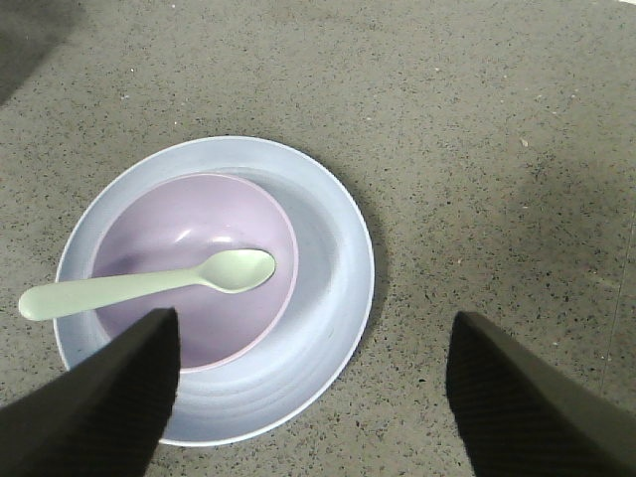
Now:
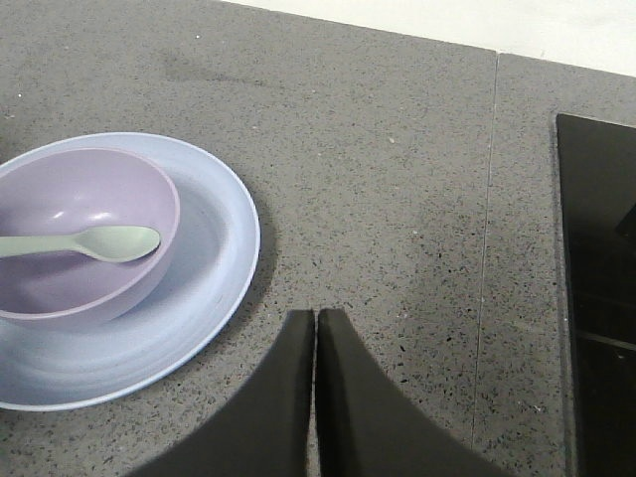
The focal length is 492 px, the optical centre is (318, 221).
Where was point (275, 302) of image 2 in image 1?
[385, 338]
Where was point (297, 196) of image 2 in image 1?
[412, 211]
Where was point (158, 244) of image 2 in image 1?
[274, 270]
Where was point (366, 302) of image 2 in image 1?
hidden
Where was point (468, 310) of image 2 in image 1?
[591, 368]
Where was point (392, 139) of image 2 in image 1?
[523, 140]
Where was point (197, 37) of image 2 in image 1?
out of view
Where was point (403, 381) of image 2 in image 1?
hidden
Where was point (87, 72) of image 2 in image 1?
[196, 40]
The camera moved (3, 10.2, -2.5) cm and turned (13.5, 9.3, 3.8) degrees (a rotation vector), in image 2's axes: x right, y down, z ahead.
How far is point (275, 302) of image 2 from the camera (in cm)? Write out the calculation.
In image 1: (385, 338)
Lens distortion: small
Without the rotation = (385, 338) rotated by (-13.5, -9.3, -3.8) degrees = (319, 466)
Shift in y = 466 - 302 = 164 px
Pixels from centre = 466 - 221 = 245 px
Depth = (focal length * move down - pixels from centre * move ahead) / shift = (492 * 10.2 - 245 * (-2.5)) / 164 = (5018.4 - (-612.5)) / 164 = 5630.9 / 164 = 34.3 cm
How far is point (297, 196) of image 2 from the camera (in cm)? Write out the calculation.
In image 1: (412, 211)
Lens distortion: small
Without the rotation = (412, 211) rotated by (-13.5, -9.3, -3.8) degrees = (335, 324)
Shift in y = 324 - 196 = 128 px
Pixels from centre = 324 - 221 = 103 px
Depth = (focal length * move down - pixels from centre * move ahead) / shift = (492 * 10.2 - 103 * (-2.5)) / 128 = (5018.4 - (-257.5)) / 128 = 5275.9 / 128 = 41.2 cm
